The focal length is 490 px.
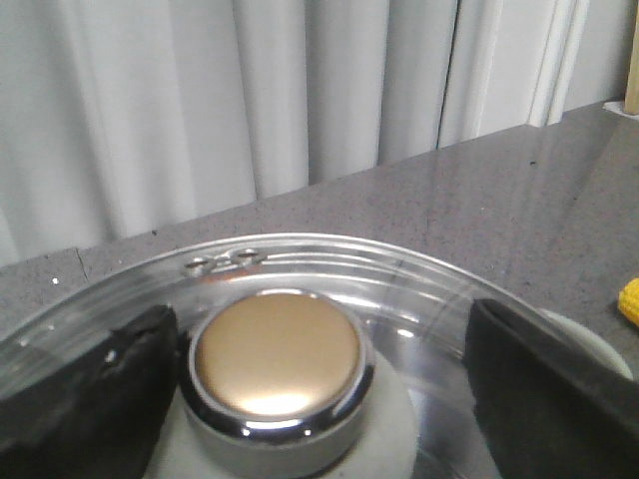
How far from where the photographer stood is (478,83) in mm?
691

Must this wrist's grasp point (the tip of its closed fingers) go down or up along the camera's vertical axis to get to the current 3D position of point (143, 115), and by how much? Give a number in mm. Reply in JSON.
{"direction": "up", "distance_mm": 133}

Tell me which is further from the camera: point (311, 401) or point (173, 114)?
point (173, 114)

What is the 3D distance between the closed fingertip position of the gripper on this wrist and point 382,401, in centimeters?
2.0

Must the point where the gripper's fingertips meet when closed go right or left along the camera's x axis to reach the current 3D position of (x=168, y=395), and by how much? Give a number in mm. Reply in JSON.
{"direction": "left", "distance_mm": 32}

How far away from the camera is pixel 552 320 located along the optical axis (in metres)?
0.214

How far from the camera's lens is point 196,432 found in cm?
9.9

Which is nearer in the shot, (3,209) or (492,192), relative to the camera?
(3,209)

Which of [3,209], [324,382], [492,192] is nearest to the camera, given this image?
[324,382]

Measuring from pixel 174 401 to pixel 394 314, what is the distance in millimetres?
143

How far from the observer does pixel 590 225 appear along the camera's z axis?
55.4 centimetres

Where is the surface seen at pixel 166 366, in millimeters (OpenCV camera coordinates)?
(-32, 31, 103)

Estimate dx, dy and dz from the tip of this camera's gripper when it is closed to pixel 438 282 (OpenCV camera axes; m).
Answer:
(0.056, -0.003, 0.113)

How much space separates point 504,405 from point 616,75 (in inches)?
38.38

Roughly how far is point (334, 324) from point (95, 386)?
0.055m

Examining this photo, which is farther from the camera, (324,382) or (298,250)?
(298,250)

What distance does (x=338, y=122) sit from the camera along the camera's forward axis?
0.645m

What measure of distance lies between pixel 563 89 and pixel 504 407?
783 millimetres

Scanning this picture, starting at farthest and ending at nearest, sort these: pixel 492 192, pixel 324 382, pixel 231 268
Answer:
pixel 492 192, pixel 231 268, pixel 324 382

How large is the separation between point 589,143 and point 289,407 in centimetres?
79.6

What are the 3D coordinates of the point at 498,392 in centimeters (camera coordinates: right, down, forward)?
(3.5, 3.4, 9.6)

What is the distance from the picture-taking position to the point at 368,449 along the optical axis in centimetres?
10.8

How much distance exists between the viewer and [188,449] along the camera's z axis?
0.101m

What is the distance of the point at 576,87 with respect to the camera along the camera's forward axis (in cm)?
83.1

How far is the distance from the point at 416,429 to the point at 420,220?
1.457ft

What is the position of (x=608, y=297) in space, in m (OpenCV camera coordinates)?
(0.257, 0.070, 0.444)

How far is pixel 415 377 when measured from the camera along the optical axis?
228mm
